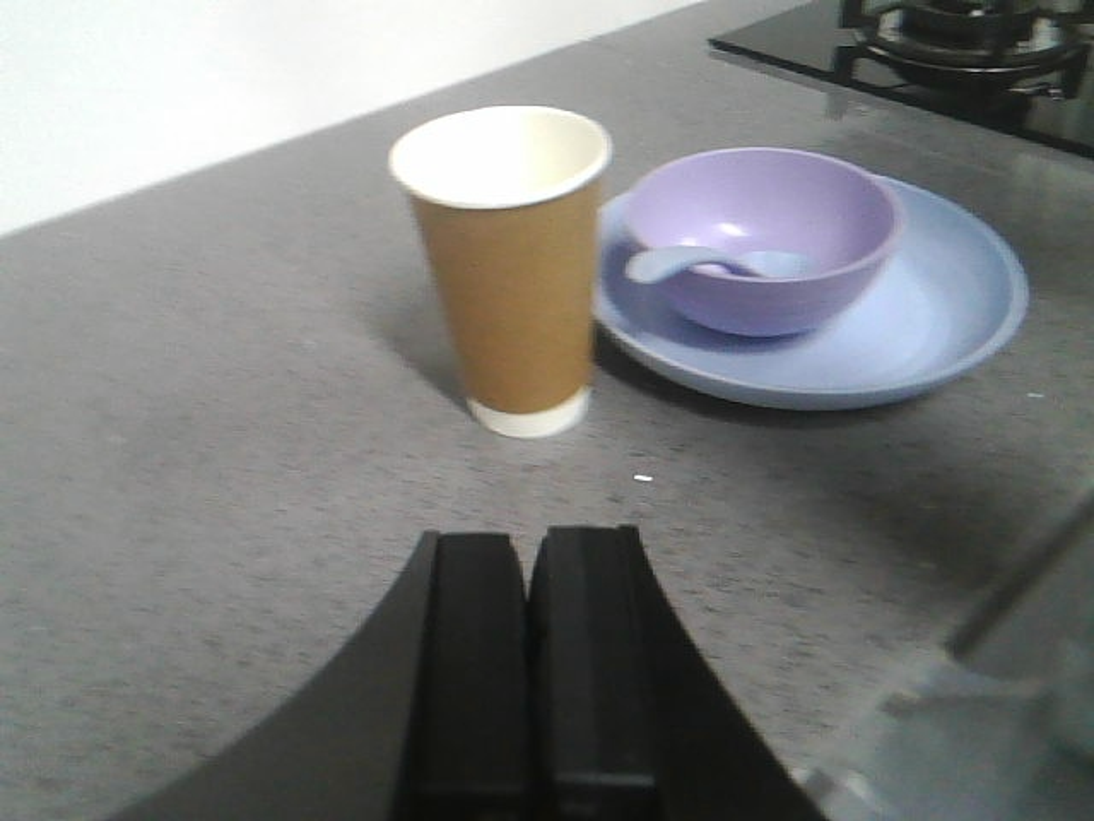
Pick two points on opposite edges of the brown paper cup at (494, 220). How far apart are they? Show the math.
True size ≈ 14.3 cm
Edges: (478, 417), (504, 107)
Size in the image = √((504 - 478)² + (417 - 107)²) = 311 px
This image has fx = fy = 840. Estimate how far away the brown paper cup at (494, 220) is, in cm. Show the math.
Distance from the camera = focal length × true size / size in the image = 840 × 14.3 / 311 = 38.6 cm
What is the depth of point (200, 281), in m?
0.537
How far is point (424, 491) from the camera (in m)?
0.379
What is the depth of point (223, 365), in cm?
46.5
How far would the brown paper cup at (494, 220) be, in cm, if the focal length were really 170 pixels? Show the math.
Distance from the camera = focal length × true size / size in the image = 170 × 14.3 / 311 = 7.8 cm
